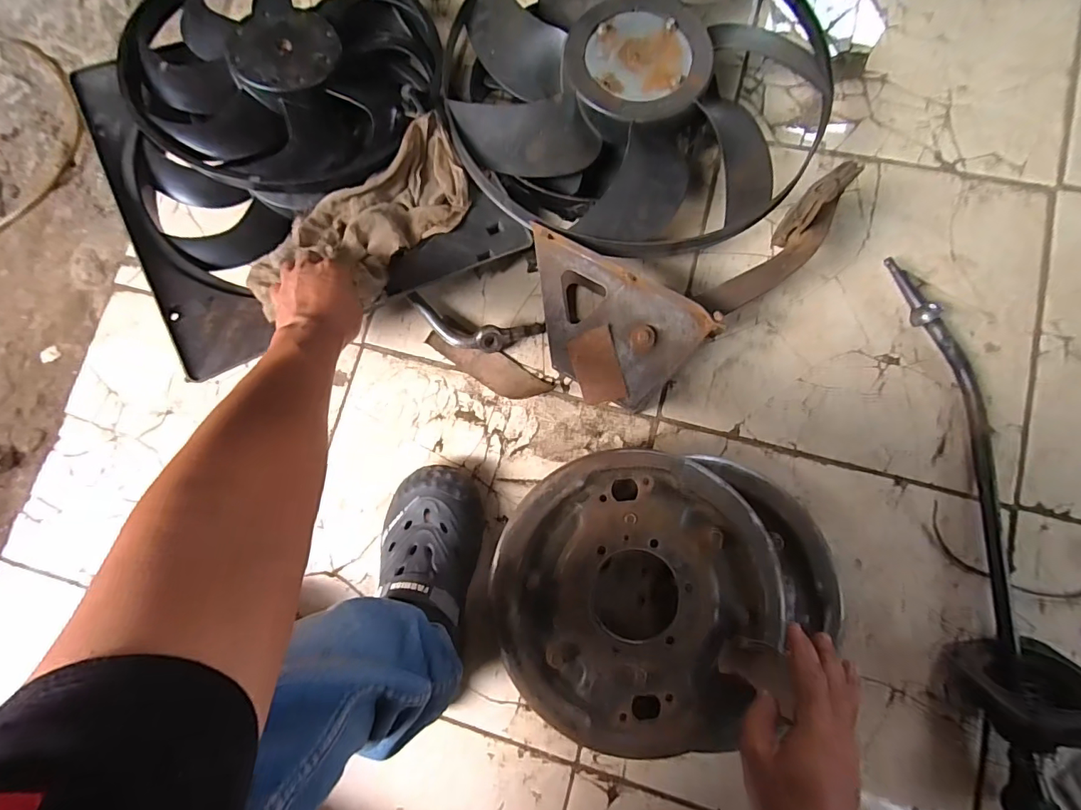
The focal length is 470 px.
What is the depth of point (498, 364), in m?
0.610
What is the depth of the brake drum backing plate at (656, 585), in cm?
48.7
